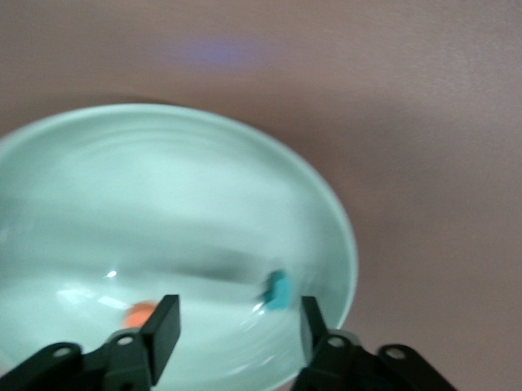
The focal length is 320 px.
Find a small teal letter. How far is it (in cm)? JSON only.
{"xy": [279, 291], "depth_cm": 19.0}
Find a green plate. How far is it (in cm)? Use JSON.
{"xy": [163, 187], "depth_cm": 15.7}
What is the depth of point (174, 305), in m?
0.147
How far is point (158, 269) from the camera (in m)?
0.179
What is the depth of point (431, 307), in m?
0.223
